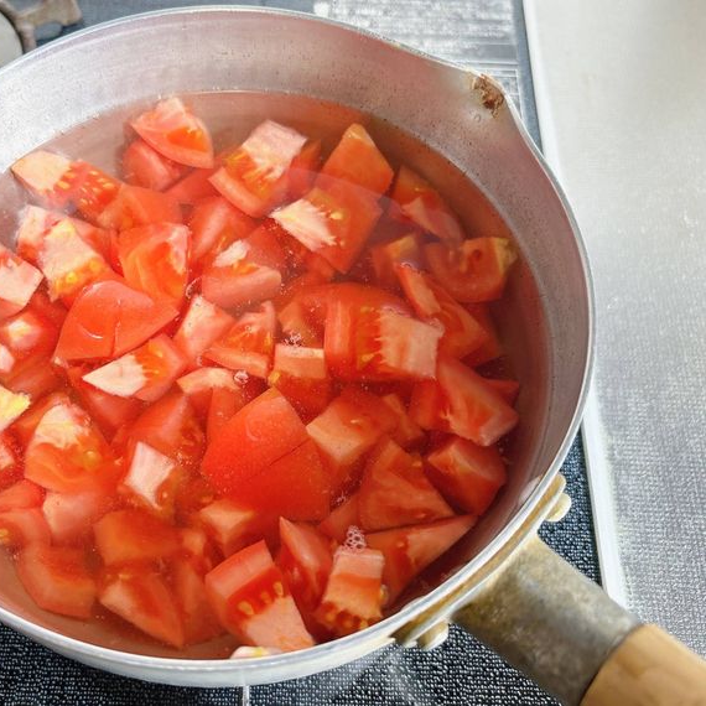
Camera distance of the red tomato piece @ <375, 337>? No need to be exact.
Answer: 32 cm, roughly.
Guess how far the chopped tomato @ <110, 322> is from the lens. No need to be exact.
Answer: The chopped tomato @ <110, 322> sits about 32 cm away.
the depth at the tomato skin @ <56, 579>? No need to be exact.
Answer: Roughly 30 cm from the viewpoint.
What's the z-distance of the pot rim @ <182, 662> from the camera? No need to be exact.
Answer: Close to 25 cm.
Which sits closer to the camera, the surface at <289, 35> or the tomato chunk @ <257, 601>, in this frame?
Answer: The tomato chunk @ <257, 601> is the nearer one.
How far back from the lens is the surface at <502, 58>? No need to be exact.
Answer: 42 cm from the camera.
